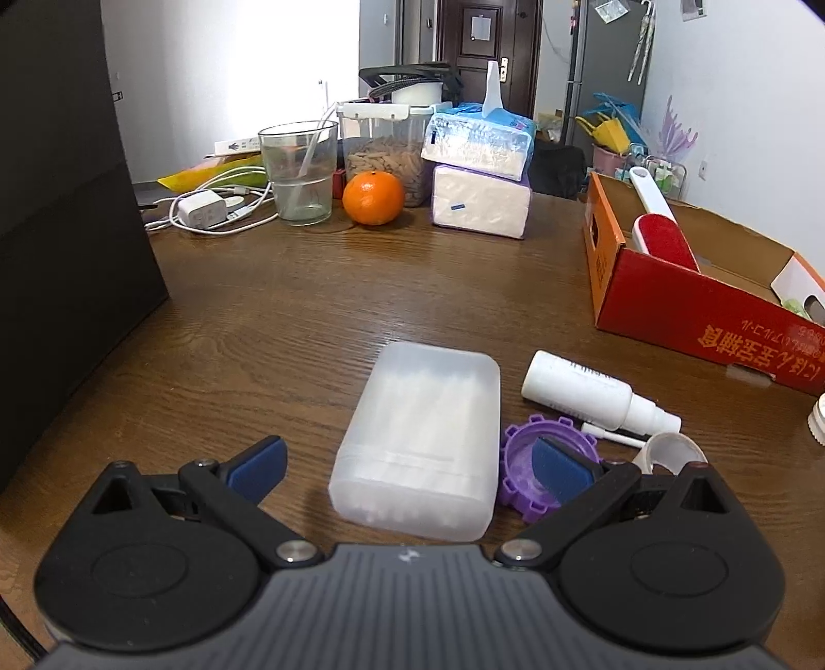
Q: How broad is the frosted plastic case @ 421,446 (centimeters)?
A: Approx. 6.2 cm
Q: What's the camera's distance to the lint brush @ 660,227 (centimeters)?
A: Approx. 30.1 cm
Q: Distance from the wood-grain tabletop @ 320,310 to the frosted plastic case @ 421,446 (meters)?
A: Approx. 0.164 m
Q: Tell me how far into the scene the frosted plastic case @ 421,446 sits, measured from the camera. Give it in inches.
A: Approx. 5.7 in
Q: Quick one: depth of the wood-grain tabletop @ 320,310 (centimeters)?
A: Approx. 27.8 cm
